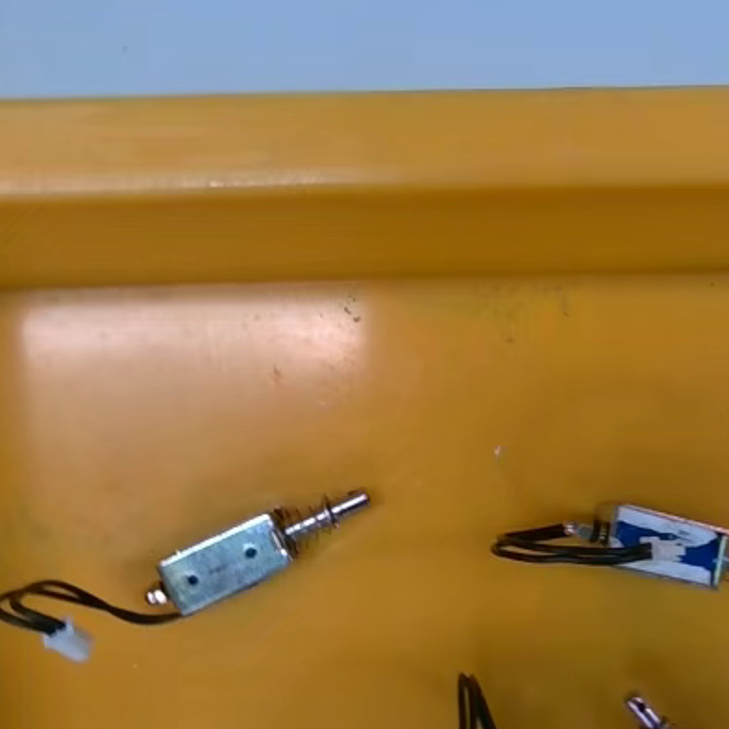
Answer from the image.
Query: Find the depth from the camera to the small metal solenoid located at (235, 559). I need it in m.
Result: It's about 0.172 m away.
